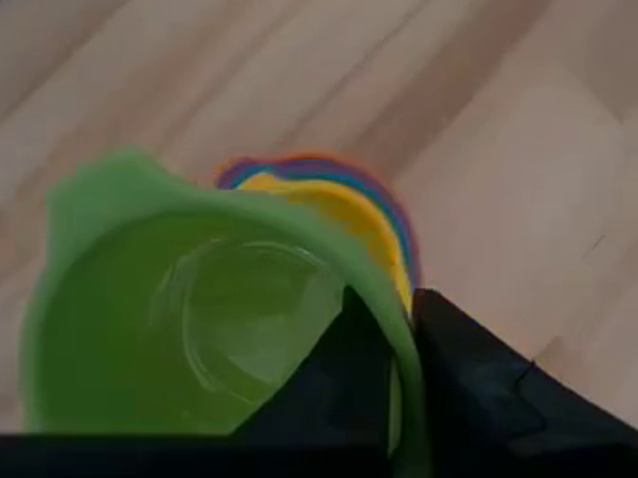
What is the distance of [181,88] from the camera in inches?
10.97

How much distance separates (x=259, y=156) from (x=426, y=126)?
0.081m

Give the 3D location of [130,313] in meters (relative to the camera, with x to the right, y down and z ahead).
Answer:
(-0.035, 0.014, 0.119)

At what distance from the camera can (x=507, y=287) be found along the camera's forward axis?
11.72 inches

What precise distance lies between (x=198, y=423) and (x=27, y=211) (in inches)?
7.23

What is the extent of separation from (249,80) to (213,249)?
0.178 meters

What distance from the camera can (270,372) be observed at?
0.127 meters

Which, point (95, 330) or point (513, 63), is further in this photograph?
point (513, 63)

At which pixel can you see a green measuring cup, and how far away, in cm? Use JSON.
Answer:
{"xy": [188, 327], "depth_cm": 12.6}

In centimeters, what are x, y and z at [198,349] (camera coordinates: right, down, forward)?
(-2.4, 2.2, 12.7)

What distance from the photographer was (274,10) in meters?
0.283

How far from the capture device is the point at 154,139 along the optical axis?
0.278 meters

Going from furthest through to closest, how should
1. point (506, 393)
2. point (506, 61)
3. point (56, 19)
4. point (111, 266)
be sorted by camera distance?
point (506, 61)
point (56, 19)
point (111, 266)
point (506, 393)

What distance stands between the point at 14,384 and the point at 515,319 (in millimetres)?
230

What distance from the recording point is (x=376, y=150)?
0.949 feet

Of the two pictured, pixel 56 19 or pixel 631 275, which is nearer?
pixel 56 19

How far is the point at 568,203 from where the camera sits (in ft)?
0.987

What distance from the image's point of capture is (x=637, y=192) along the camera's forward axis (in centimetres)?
30.5
